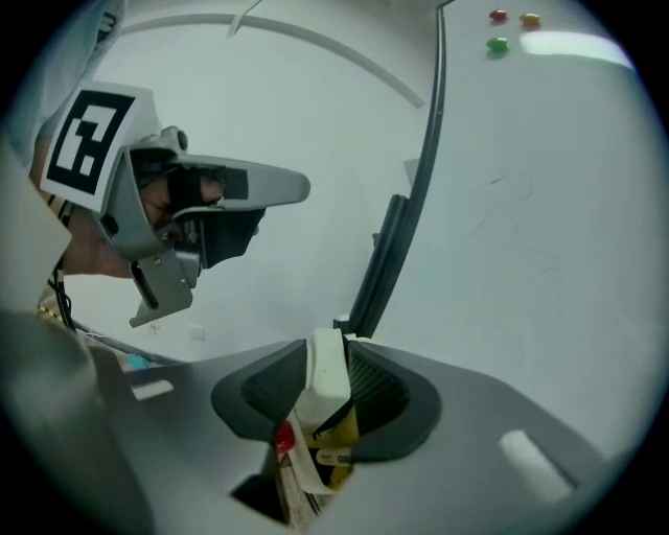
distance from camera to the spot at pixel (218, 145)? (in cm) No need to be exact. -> Close to 48 centimeters.
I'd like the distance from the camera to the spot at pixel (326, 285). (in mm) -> 812 millimeters.
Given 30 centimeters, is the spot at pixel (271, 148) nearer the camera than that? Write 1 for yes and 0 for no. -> 0
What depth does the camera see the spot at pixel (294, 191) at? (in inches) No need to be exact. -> The depth is 5 inches.
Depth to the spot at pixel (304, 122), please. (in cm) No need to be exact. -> The depth is 57 centimeters.
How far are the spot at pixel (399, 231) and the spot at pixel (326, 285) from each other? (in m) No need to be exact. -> Approximately 0.67 meters.
